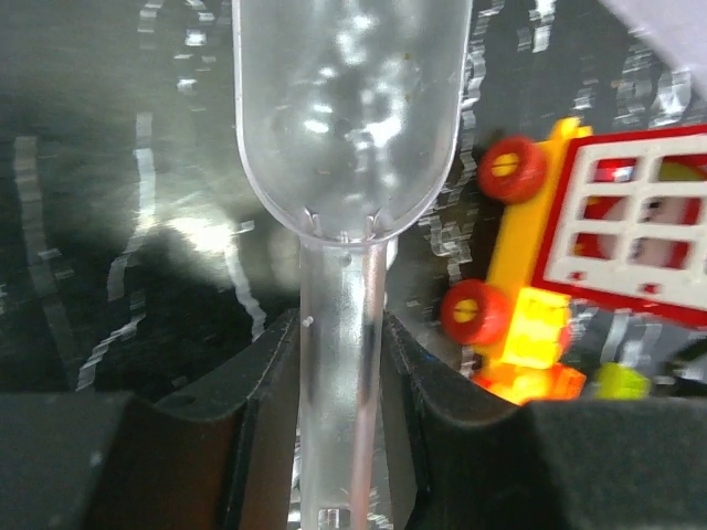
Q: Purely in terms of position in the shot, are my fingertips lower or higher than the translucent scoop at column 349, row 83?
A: lower
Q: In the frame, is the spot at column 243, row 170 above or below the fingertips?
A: above
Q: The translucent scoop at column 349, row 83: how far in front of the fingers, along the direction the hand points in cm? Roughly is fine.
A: approx. 4 centimetres
